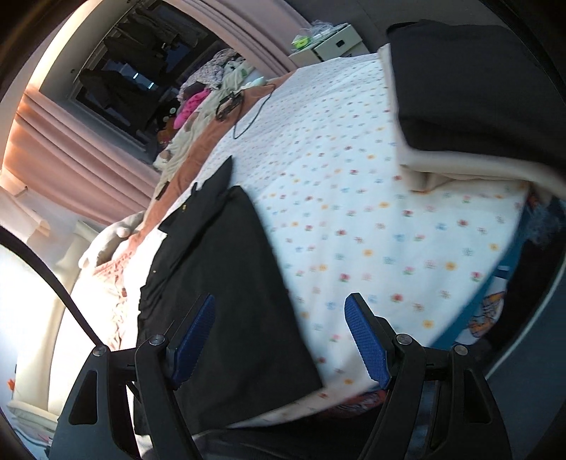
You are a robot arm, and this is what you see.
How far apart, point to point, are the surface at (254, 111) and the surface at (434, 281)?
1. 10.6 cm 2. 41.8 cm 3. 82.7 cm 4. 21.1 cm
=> 3
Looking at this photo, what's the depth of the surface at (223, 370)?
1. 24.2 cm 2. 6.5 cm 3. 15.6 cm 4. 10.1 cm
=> 1
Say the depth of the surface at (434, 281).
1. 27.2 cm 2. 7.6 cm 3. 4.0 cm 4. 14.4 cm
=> 4
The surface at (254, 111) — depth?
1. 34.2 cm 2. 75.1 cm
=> 2
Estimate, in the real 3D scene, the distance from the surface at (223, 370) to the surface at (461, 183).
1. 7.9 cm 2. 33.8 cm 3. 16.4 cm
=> 2
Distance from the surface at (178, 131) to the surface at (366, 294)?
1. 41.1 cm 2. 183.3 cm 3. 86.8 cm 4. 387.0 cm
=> 2
